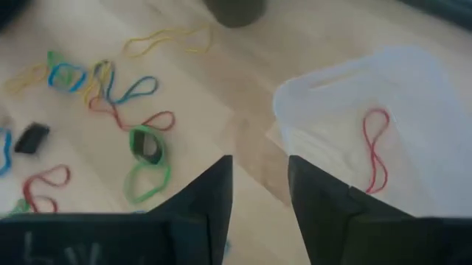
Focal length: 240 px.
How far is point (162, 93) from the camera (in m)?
0.339
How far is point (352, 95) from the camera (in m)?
0.287
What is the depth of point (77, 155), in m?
0.340
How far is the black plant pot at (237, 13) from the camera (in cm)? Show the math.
Real size: about 6.7 cm
Edges: (213, 13), (262, 13)
Apparent size = 262 - 213 = 49 px
Depth = focal length * real size / apparent size = 240 * 6.7 / 49 = 32.8 cm
